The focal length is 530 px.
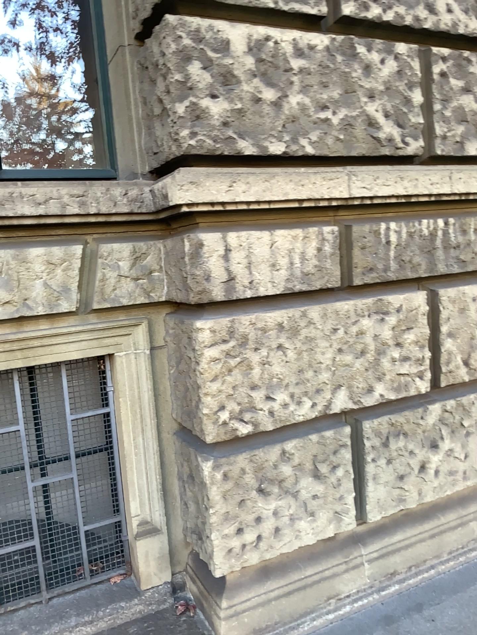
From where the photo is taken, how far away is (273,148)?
1931 mm

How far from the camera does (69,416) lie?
7.18 ft

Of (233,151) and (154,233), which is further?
(154,233)

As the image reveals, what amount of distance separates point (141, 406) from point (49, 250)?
720 millimetres

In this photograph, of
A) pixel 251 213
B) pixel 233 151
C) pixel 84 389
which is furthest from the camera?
pixel 84 389

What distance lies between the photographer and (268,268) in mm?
1960

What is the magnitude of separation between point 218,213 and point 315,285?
0.47 meters

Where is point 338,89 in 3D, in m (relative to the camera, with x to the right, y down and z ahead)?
(0.39, -0.86, 2.04)

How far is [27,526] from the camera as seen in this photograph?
2137 mm

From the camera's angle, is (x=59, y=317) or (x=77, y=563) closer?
(x=59, y=317)

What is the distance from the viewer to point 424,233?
90.0 inches

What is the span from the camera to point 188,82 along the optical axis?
1.77m

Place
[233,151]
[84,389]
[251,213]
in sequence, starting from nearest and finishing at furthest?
[233,151] → [251,213] → [84,389]

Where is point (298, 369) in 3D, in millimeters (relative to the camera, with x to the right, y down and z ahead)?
(234, 228, 2035)

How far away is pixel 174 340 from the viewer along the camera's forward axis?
6.74 ft

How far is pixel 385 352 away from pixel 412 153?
841 millimetres

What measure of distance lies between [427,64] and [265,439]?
1696 millimetres

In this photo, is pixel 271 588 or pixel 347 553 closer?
pixel 271 588

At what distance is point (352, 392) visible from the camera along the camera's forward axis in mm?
2168

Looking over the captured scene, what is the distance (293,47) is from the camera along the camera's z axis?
1934 millimetres

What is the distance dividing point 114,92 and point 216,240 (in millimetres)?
787

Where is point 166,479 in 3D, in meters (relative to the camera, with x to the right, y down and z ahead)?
(-0.30, 0.72, 2.26)

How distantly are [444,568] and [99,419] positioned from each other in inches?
66.3
